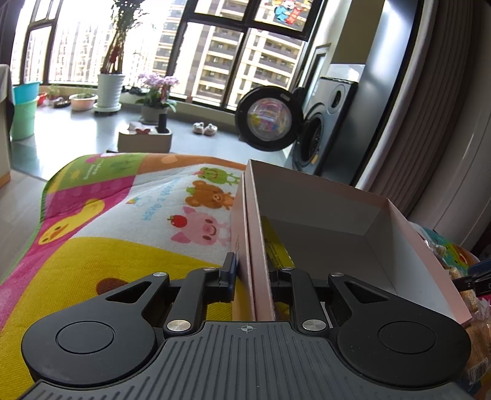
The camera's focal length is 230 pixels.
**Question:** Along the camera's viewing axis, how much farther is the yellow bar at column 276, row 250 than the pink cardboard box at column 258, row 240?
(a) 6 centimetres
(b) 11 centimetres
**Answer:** a

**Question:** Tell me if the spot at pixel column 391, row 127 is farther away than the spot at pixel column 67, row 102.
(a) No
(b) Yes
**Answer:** a

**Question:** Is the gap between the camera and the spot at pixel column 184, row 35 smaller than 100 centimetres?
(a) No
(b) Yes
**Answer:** a

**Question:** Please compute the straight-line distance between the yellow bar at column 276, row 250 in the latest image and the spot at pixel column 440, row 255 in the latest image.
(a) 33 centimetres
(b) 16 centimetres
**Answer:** a

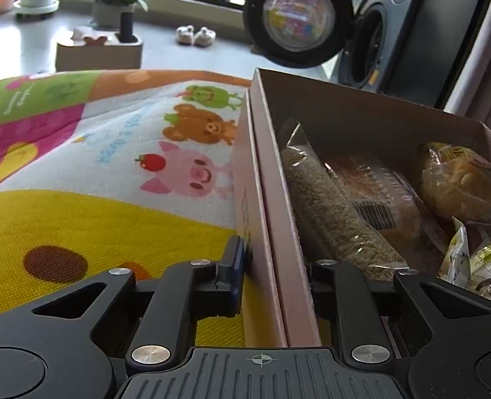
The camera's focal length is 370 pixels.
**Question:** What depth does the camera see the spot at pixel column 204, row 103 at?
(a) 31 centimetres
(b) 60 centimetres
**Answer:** a

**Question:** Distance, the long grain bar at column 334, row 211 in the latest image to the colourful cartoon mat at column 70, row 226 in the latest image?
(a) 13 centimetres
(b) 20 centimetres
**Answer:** a

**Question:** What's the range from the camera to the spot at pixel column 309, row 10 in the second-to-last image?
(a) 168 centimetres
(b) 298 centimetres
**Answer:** a

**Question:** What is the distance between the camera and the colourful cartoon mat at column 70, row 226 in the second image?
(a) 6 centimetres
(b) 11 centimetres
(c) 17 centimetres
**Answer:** c

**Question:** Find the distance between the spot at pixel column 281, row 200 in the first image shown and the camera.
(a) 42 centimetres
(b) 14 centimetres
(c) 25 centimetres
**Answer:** c

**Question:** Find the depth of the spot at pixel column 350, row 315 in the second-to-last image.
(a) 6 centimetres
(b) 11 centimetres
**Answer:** a

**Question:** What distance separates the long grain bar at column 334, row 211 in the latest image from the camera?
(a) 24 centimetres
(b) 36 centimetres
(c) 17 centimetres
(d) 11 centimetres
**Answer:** c

